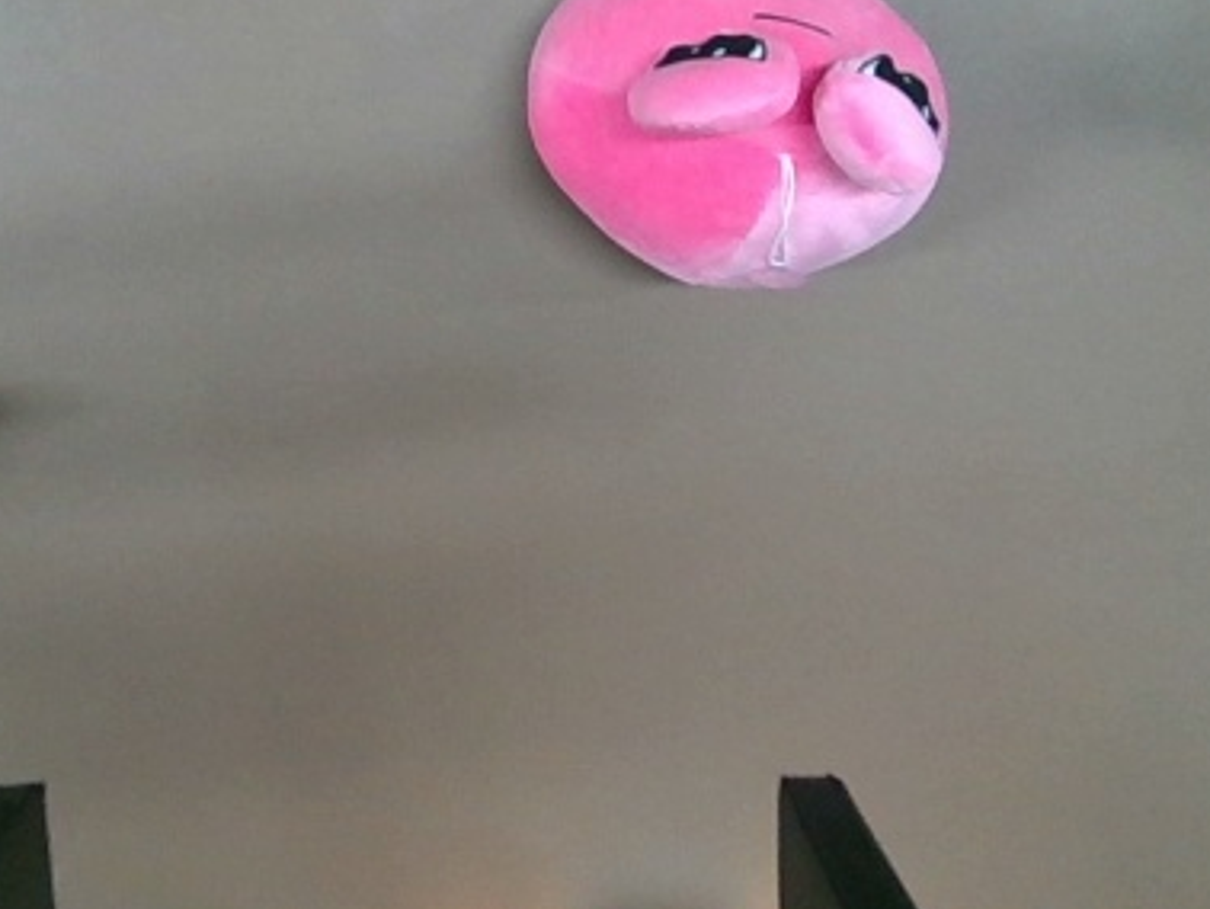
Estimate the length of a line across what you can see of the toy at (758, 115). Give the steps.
True span ≈ 18.7 cm
Endpoints: (529, 115), (945, 115)
Span in pixels = 945 − 529 = 416 px
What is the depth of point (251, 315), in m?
0.695
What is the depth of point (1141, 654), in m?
0.701
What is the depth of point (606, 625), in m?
0.727
